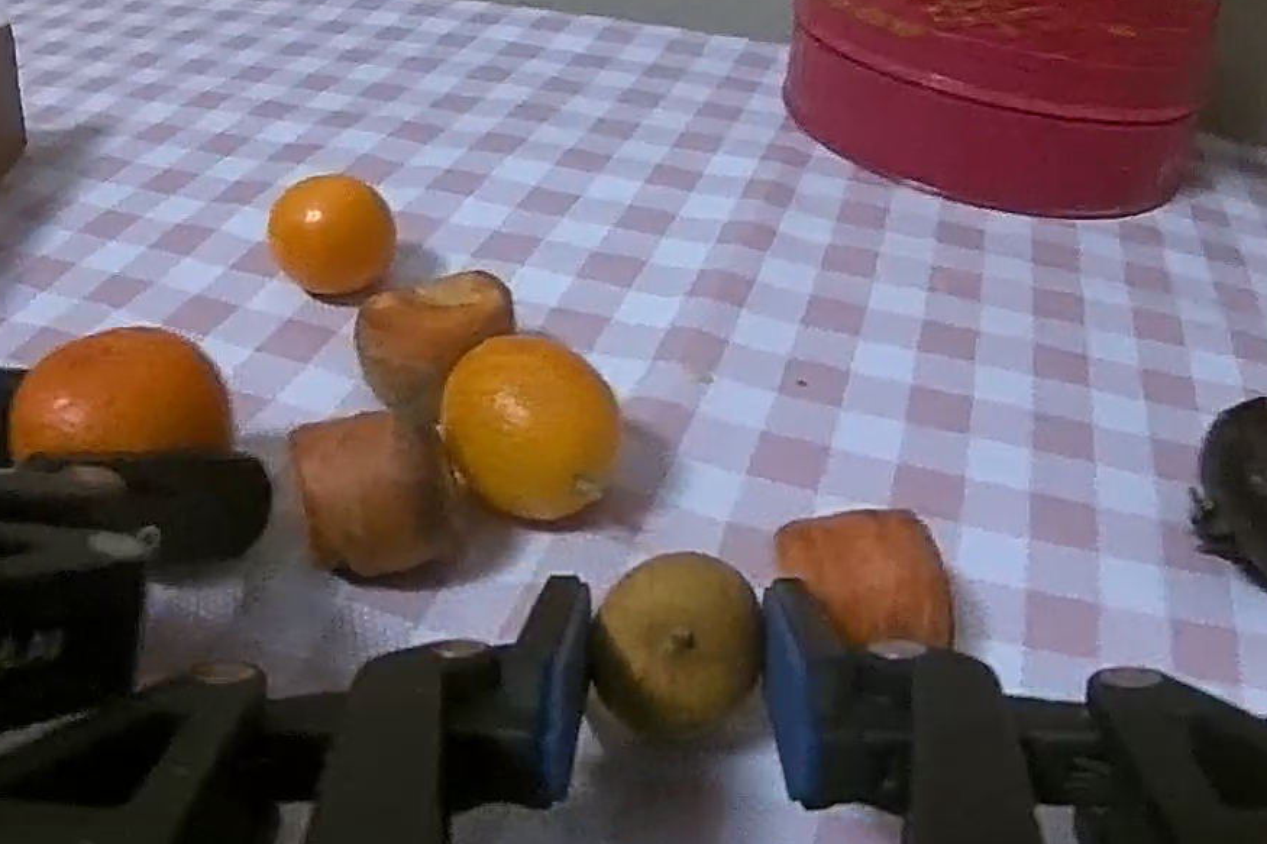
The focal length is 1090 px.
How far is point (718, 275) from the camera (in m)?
0.284
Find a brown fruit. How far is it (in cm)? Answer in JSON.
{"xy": [416, 336], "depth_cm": 21.8}
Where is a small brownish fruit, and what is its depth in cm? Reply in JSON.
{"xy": [377, 479], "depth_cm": 17.4}
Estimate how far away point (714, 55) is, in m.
0.428
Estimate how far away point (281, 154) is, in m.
0.330
